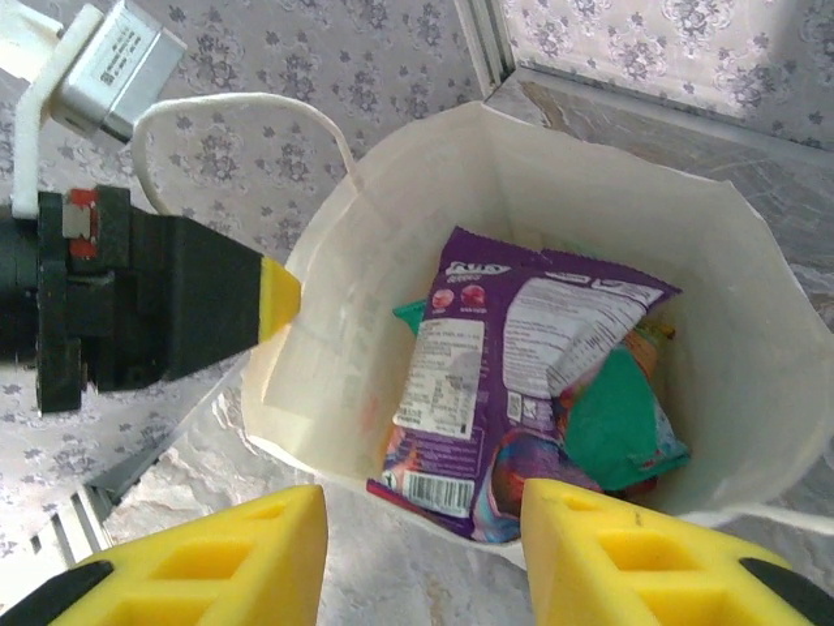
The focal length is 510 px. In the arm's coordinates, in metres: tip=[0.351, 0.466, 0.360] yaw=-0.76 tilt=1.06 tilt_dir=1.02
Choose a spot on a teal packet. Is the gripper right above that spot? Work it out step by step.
Teal packet: at (619, 417)
Where the gripper would land: (591, 603)
Error right in the picture ≈ 0.044 m
Error up in the picture ≈ 0.080 m
Picture right, in the arm's axes = (cos(yaw), sin(yaw)) = (cos(-0.76), sin(-0.76)) = (0.725, -0.689)
Picture up, in the arm's axes = (-sin(yaw), cos(yaw)) = (0.689, 0.725)
Move = error right · picture right + error up · picture up = 0.044 · (0.725, -0.689) + 0.080 · (0.689, 0.725) = (0.087, 0.028) m
Target = tip + move = (0.351, 0.466) + (0.087, 0.028) = (0.438, 0.494) m
Distance to move = √(0.087² + 0.028²) = 0.091 m
Lined up (within 0.02 m)? 0.091 ≥ 0.02, so no
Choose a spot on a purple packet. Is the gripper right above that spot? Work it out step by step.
Purple packet: at (508, 378)
Where the gripper would land: (591, 603)
Error right in the picture ≈ -0.003 m
Error up in the picture ≈ 0.084 m
Picture right, in the arm's axes = (cos(yaw), sin(yaw)) = (cos(-0.76), sin(-0.76)) = (0.725, -0.689)
Picture up, in the arm's axes = (-sin(yaw), cos(yaw)) = (0.689, 0.725)
Move = error right · picture right + error up · picture up = -0.003 · (0.725, -0.689) + 0.084 · (0.689, 0.725) = (0.056, 0.063) m
Target = tip + move = (0.351, 0.466) + (0.056, 0.063) = (0.407, 0.529) m
Distance to move = √(0.056² + 0.063²) = 0.084 m
Lined up (within 0.02 m)? 0.084 ≥ 0.02, so no
